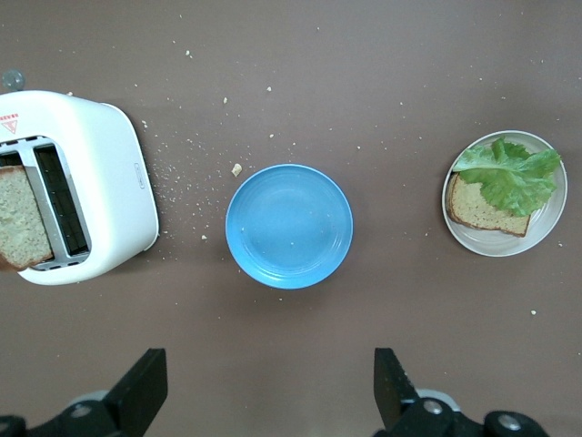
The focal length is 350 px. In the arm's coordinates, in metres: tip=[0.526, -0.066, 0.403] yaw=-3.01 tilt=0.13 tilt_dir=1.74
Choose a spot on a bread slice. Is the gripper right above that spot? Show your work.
Bread slice: pixel (25, 246)
Spot straight below the gripper: (286, 207)
Error right in the picture ≈ -0.278 m
Error up in the picture ≈ -0.004 m
Picture right, in the arm's axes = (cos(yaw), sin(yaw)) = (cos(-3.01), sin(-3.01)) = (-0.991, -0.131)
Picture up, in the arm's axes = (-sin(yaw), cos(yaw)) = (0.131, -0.991)
Move = error right × picture right + error up × picture up = -0.278 × (-0.991, -0.131) + (-0.004) × (0.131, -0.991) = (0.275, 0.040) m
Goal = tip + move = (0.526, -0.066) + (0.275, 0.040) = (0.801, -0.026) m
Distance to move = √(0.275² + 0.040²) = 0.278 m
Lined up (within 0.02 m)? 0.278 ≥ 0.02, so no
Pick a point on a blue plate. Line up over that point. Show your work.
Blue plate: pixel (289, 222)
Spot straight below the gripper: (286, 207)
Error right in the picture ≈ 0.005 m
Error up in the picture ≈ -0.024 m
Picture right, in the arm's axes = (cos(yaw), sin(yaw)) = (cos(-3.01), sin(-3.01)) = (-0.991, -0.131)
Picture up, in the arm's axes = (-sin(yaw), cos(yaw)) = (0.131, -0.991)
Move = error right × picture right + error up × picture up = 0.005 × (-0.991, -0.131) + (-0.024) × (0.131, -0.991) = (-0.008, 0.023) m
Goal = tip + move = (0.526, -0.066) + (-0.008, 0.023) = (0.518, -0.043) m
Distance to move = √((-0.008)² + 0.023²) = 0.024 m
Already lined up (within 0.02 m)? 0.024 ≥ 0.02, so no
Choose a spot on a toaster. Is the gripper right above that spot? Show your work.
Toaster: pixel (75, 145)
Spot straight below the gripper: (286, 207)
Error right in the picture ≈ -0.229 m
Error up in the picture ≈ 0.102 m
Picture right, in the arm's axes = (cos(yaw), sin(yaw)) = (cos(-3.01), sin(-3.01)) = (-0.991, -0.131)
Picture up, in the arm's axes = (-sin(yaw), cos(yaw)) = (0.131, -0.991)
Move = error right × picture right + error up × picture up = -0.229 × (-0.991, -0.131) + 0.102 × (0.131, -0.991) = (0.240, -0.071) m
Goal = tip + move = (0.526, -0.066) + (0.240, -0.071) = (0.766, -0.137) m
Distance to move = √(0.240² + (-0.071)²) = 0.250 m
Lined up (within 0.02 m)? 0.250 ≥ 0.02, so no
